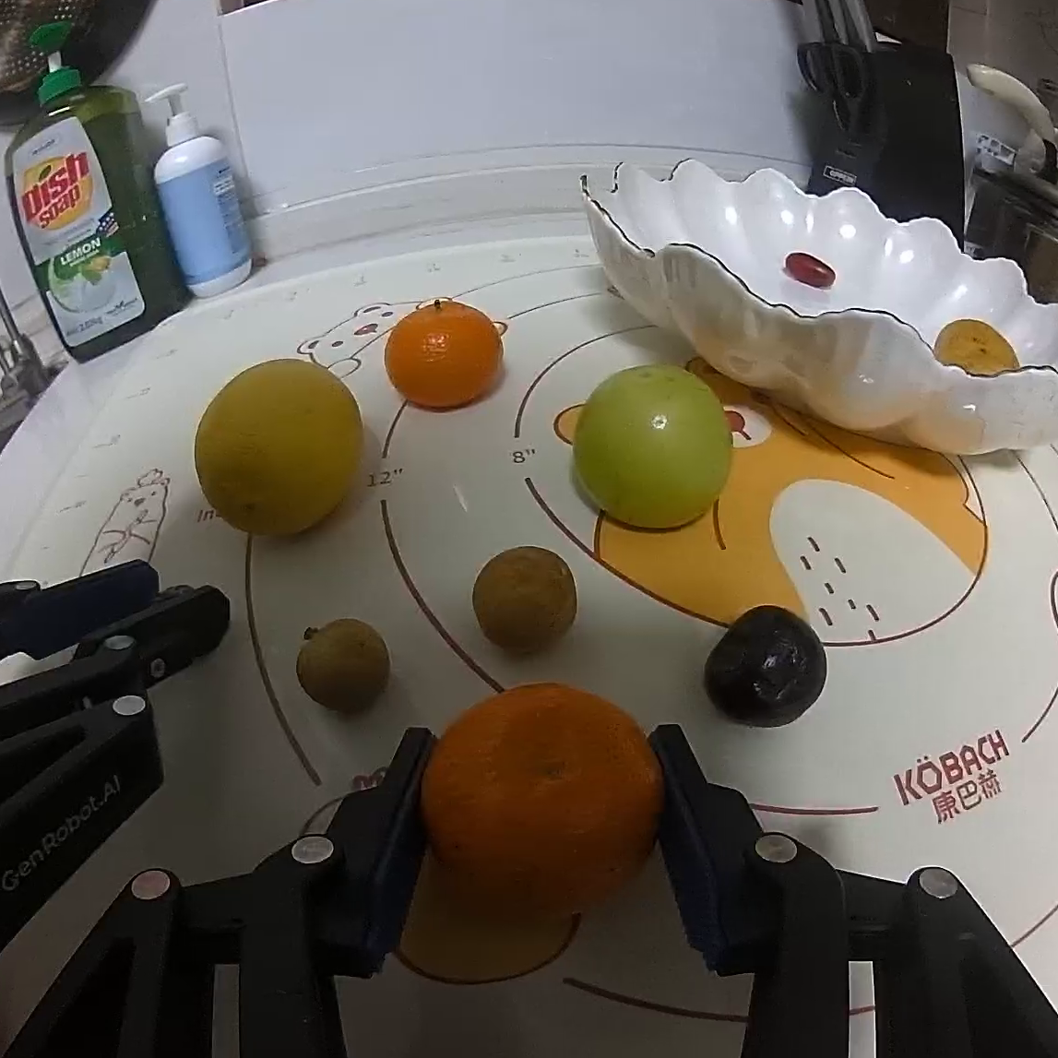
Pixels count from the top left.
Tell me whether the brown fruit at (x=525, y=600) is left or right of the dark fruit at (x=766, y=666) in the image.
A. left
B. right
A.
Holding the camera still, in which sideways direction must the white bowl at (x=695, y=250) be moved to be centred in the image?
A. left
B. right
A.
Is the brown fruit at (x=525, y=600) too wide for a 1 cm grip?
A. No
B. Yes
B.
